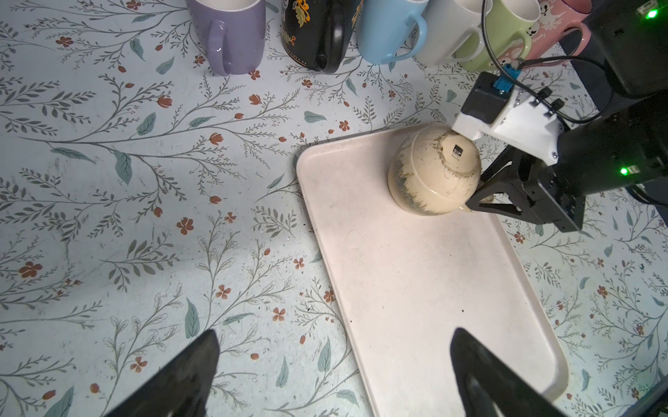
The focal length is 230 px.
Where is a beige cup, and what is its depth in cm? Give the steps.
Location: (435, 167)
Opposite edges: (398, 150), (470, 195)
Apparent span = sqrt((470 - 398)**2 + (195 - 150)**2) = 85 px
Real span ~ 9.7 cm
Distance = focal length * real span / apparent span = 230 * 9.7 / 85 = 26.2 cm
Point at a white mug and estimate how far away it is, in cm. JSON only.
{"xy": [451, 16], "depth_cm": 33.1}
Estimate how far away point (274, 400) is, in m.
0.232
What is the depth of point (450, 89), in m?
0.421
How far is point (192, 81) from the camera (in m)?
0.304
